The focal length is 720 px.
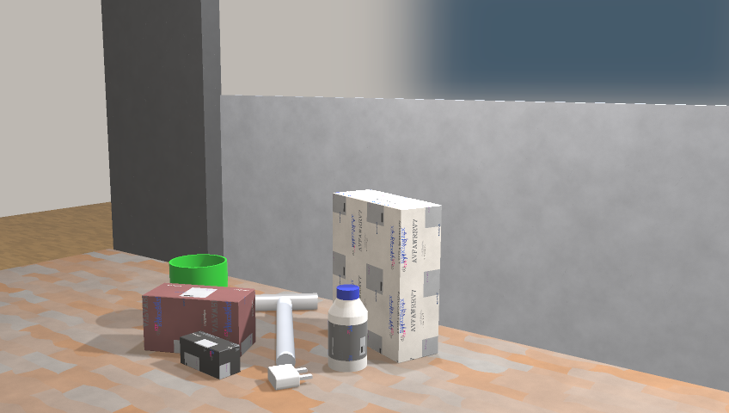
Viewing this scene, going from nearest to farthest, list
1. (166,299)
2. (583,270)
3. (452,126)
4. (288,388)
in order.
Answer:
(288,388)
(166,299)
(583,270)
(452,126)

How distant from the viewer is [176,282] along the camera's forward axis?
1084 mm

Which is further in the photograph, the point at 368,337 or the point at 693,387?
the point at 368,337

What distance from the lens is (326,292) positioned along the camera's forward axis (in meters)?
1.72

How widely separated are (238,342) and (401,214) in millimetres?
281

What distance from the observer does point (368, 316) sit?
1015 millimetres

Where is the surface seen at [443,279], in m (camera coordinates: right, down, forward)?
(0.166, 0.154, 1.522)

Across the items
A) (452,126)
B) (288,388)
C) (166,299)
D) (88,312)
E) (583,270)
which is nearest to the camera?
(288,388)

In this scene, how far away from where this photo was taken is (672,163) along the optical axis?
1.22m

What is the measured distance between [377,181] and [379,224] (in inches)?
24.50

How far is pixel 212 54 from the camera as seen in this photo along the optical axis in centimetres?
218.4

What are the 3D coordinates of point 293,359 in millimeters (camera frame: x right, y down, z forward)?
(-92, 197, 929)

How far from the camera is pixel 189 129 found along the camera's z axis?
7.313 feet

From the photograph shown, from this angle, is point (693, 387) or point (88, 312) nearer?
point (693, 387)

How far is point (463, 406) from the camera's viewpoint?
83.6cm

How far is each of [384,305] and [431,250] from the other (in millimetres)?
99

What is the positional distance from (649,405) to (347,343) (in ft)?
1.21

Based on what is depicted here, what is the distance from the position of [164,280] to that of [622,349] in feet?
2.82

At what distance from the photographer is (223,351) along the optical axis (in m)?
0.90

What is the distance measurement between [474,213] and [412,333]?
0.54m

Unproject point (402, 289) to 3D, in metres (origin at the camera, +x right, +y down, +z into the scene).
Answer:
(0.050, 0.109, 0.949)

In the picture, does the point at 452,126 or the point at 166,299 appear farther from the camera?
the point at 452,126

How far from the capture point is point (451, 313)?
1.52 metres
